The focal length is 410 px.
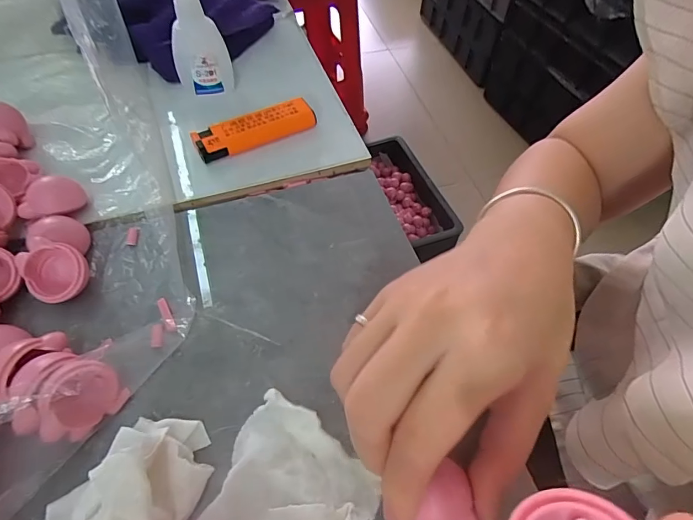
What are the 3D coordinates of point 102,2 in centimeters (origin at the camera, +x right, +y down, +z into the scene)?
(-16.9, -17.7, 29.4)

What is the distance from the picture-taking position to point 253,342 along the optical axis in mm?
206

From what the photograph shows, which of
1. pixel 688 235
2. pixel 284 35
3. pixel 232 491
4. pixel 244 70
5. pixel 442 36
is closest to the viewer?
pixel 232 491

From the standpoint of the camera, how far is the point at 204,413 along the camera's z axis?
0.186 m

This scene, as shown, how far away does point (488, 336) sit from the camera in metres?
0.140

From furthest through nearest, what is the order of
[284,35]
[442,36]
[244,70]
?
[442,36], [284,35], [244,70]

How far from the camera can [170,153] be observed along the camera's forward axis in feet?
0.898

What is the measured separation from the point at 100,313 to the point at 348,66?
1.397 meters

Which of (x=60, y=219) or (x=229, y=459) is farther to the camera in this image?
(x=60, y=219)

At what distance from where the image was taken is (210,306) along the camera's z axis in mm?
215

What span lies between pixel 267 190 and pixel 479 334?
174mm

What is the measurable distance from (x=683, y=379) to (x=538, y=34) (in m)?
1.369

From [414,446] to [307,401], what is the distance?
6.6 cm

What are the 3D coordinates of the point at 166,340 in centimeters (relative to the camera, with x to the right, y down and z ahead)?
(-8.8, 4.0, 20.2)

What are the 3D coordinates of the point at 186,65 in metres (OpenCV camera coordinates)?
(-0.107, -0.129, 0.282)

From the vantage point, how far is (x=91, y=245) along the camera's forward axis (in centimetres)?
23.0

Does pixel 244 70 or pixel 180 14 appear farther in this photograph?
pixel 244 70

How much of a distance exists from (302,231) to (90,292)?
118mm

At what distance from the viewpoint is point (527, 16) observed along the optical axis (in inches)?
49.23

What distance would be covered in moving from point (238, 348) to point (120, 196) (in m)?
0.128

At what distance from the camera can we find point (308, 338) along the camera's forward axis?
0.207 m

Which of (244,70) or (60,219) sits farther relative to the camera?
(244,70)

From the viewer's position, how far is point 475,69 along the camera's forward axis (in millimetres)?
1699
